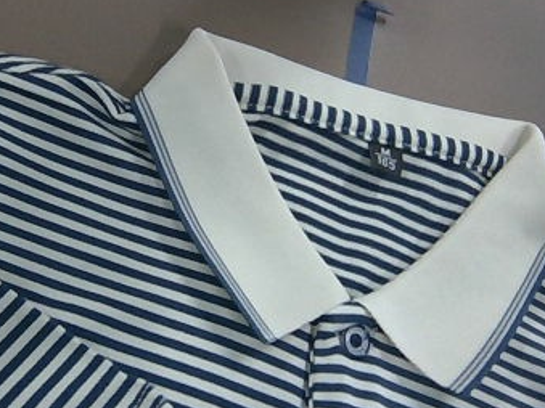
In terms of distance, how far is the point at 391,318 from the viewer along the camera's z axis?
0.283m

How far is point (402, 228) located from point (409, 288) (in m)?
0.027

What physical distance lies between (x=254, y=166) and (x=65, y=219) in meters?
0.073

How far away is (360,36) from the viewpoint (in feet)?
1.096

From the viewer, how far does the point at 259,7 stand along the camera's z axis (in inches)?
12.39

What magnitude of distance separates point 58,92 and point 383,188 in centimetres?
13.4

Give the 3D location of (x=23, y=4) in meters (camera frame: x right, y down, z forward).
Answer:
(-0.093, -0.075, 0.268)

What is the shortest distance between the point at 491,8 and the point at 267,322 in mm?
206

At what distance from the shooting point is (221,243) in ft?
0.872

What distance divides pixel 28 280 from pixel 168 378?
0.181 feet

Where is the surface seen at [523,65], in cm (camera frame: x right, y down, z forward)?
(11.8, -6.6, 37.0)

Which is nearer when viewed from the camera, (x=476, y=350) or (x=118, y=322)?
(x=118, y=322)

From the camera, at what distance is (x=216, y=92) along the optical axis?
27.8 centimetres

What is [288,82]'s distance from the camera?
0.299 meters

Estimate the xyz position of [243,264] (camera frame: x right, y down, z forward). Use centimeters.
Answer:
(-1.0, 2.1, 26.7)

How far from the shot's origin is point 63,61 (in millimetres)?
267

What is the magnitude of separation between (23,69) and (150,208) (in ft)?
0.221

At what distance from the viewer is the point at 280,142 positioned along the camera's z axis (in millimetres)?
295

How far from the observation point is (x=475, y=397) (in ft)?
0.953

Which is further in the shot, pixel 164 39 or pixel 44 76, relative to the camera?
pixel 164 39

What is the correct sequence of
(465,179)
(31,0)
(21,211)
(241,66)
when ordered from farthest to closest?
(465,179)
(241,66)
(31,0)
(21,211)

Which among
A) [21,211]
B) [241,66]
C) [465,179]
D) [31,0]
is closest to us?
[21,211]

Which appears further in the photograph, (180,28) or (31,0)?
(180,28)
